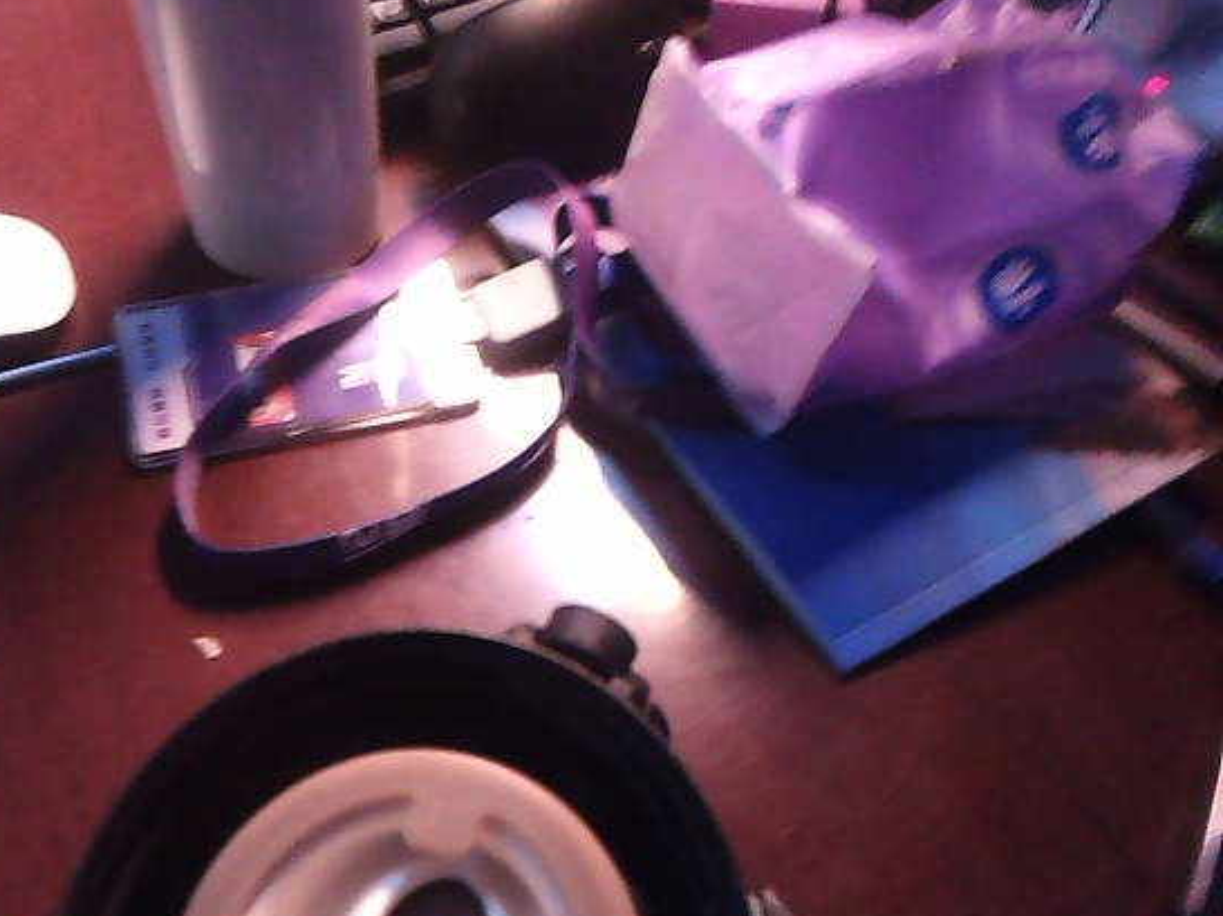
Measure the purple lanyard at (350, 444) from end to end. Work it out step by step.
Physical span ≈ 15.6 cm
Edge pixels: (204, 562), (594, 247)
Apparent span = √((594 - 204)² + (562 - 247)²) = 501 px
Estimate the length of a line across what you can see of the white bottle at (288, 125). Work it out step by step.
Physical span ≈ 6.2 cm
Edge pixels: (167, 135), (375, 118)
Apparent span = √((375 - 167)² + (135 - 118)²) = 209 px
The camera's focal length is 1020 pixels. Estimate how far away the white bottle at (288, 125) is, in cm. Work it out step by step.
Distance from the camera = focal length × physical span / apparent span = 1020 × 6.2 / 209 = 30.3 cm
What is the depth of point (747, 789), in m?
0.250
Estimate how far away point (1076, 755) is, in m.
0.260
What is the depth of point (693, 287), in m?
0.291
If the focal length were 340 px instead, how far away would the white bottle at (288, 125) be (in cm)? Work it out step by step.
Distance from the camera = focal length × physical span / apparent span = 340 × 6.2 / 209 = 10.1 cm
